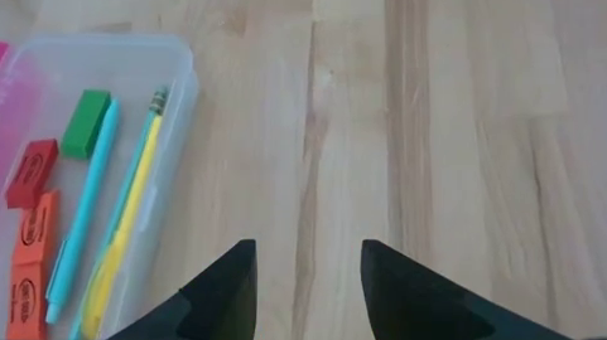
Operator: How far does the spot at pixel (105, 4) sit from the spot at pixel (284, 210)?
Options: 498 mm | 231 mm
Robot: 231 mm
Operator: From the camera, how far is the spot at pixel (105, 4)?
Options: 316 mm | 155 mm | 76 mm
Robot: 316 mm
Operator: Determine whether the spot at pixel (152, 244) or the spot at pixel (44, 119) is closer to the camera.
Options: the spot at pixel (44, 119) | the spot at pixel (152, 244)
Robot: the spot at pixel (152, 244)
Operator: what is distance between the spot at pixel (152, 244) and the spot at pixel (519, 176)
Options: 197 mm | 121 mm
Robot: 197 mm
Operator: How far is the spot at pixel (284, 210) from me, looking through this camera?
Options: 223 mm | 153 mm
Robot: 223 mm
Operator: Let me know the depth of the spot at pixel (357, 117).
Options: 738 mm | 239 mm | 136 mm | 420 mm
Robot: 239 mm
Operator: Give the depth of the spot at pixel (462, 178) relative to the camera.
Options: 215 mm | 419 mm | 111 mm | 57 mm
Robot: 215 mm
